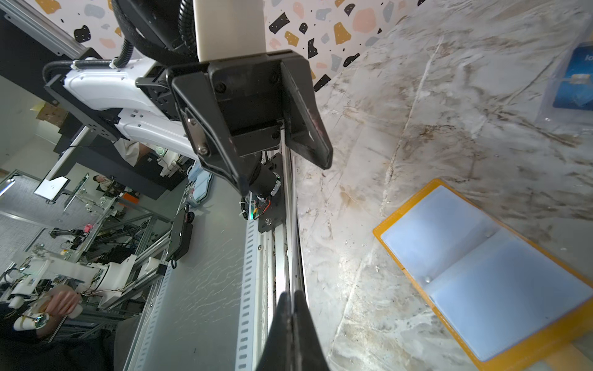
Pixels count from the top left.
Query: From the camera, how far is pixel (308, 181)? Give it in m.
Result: 0.425m.
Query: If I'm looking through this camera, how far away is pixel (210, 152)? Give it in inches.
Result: 6.0in.
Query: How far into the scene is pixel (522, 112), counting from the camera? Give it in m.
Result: 0.242m.
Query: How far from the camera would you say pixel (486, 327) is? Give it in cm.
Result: 17.7cm.
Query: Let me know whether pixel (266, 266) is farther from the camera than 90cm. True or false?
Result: False.
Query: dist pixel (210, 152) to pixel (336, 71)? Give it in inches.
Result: 23.1in.
